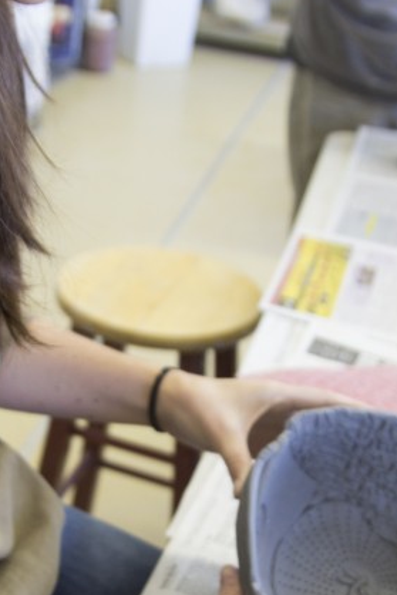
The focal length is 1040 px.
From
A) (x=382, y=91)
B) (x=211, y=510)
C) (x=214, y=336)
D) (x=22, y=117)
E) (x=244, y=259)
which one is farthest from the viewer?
(x=244, y=259)

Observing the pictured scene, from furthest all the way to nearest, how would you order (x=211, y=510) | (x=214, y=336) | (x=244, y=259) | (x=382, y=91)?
1. (x=244, y=259)
2. (x=382, y=91)
3. (x=214, y=336)
4. (x=211, y=510)

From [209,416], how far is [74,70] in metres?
3.76

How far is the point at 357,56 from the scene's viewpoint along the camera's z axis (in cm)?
217

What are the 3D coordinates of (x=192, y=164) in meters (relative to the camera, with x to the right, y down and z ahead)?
(-0.02, -0.47, 3.90)

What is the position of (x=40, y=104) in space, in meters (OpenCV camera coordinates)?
(-0.56, -0.67, 3.76)

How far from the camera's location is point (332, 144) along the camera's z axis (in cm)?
209

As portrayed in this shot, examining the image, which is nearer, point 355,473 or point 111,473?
point 355,473

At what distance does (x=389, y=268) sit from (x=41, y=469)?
64 centimetres

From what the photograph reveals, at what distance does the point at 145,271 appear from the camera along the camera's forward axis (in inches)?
70.7

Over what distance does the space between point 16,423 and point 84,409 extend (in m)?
1.26

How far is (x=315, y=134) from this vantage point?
90.3 inches

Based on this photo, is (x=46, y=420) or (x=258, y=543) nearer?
(x=258, y=543)

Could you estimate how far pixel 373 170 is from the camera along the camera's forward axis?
1954 mm

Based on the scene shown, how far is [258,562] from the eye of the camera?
2.67 ft

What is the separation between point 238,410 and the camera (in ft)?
3.47

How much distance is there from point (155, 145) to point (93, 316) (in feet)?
7.90

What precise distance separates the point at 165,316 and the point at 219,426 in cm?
64

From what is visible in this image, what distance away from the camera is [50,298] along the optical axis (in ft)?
9.03

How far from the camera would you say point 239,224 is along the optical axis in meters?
3.51

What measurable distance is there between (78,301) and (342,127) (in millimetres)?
831

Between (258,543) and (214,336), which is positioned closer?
(258,543)

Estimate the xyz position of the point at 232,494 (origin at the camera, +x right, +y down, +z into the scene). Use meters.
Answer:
(0.04, 0.20, 1.06)
